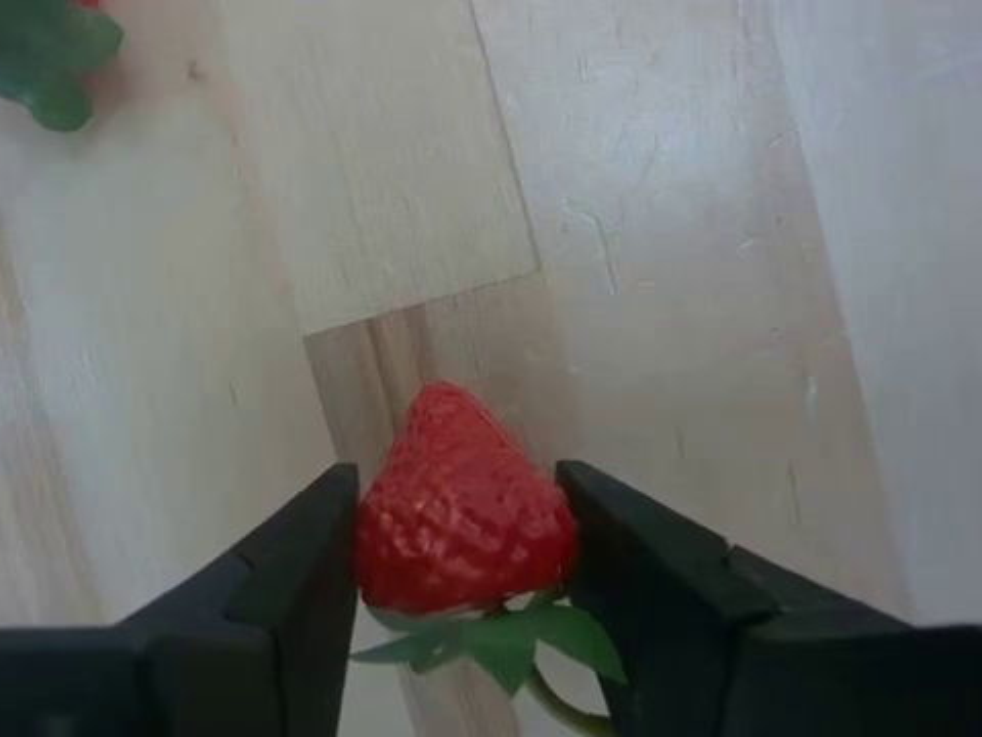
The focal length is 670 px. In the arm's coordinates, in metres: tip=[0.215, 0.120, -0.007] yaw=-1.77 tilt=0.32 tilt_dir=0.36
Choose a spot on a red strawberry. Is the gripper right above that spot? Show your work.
Red strawberry: at (463, 518)
Spot straight below the gripper: (460, 485)
Gap right in the image ~ 0.003 m
Gap up in the image ~ 0.002 m
Image right, in the arm's axes = (cos(yaw), sin(yaw)) = (cos(-1.77), sin(-1.77)) = (-0.198, -0.980)
Image up, in the arm's axes = (-sin(yaw), cos(yaw)) = (0.980, -0.198)
Move = gap right * image right + gap up * image up = 0.003 * (-0.198, -0.980) + 0.002 * (0.980, -0.198) = (0.001, -0.003) m
New position = tip + move = (0.215, 0.120) + (0.001, -0.003) = (0.216, 0.117) m
Length of the move = sqrt(0.001**2 + (-0.003)**2) = 0.003 m
Lined up (within 0.02 m)? 0.003 < 0.02, so yes
